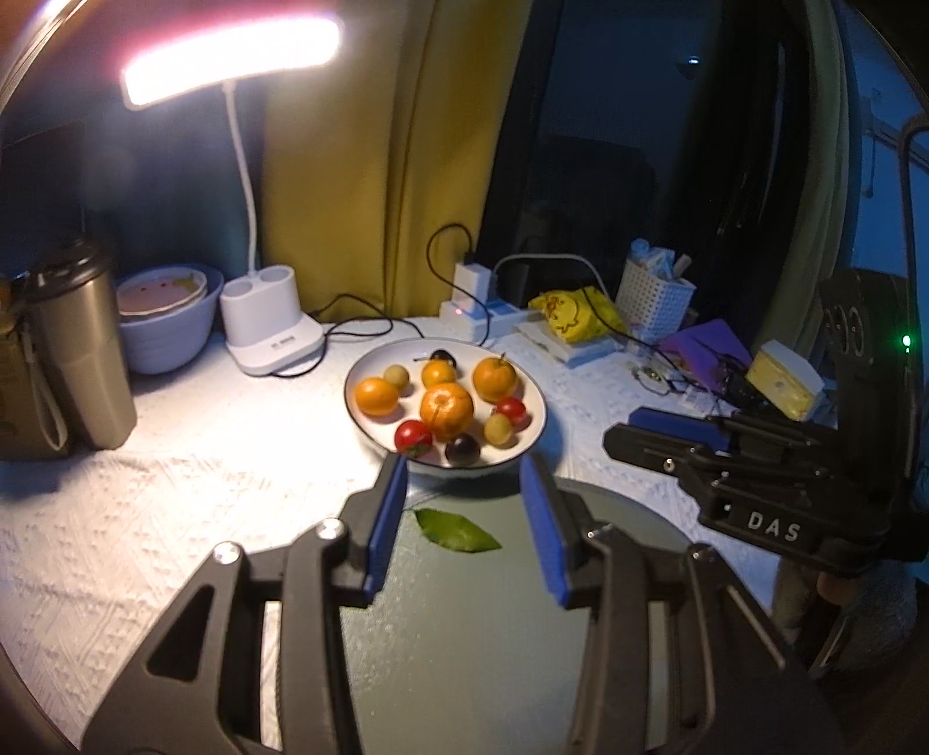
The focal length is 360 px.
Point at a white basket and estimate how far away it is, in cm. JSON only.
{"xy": [653, 305], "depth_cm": 48.1}
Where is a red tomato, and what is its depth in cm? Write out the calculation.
Pixel: (411, 439)
Edge pixels: (394, 439), (432, 439)
Size in the image = 432 - 394 = 38 px
Real size ~ 2.8 cm
Distance = focal length * real size / size in the image = 360 * 2.8 / 38 = 26.5 cm
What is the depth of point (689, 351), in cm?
45.0
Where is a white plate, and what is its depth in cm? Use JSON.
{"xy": [401, 352], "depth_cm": 35.7}
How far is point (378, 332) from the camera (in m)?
0.43
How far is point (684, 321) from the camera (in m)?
0.53
